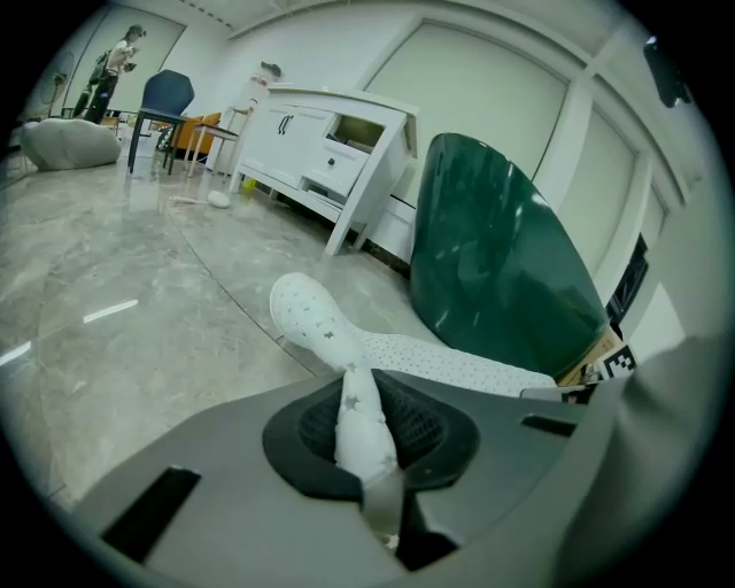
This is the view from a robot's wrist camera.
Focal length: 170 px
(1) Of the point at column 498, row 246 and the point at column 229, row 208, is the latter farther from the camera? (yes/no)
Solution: yes
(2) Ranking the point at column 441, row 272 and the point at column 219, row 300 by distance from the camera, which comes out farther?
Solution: the point at column 441, row 272
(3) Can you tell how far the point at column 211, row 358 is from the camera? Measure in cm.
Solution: 20.1 cm
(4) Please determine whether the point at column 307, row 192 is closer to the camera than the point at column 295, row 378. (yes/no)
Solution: no
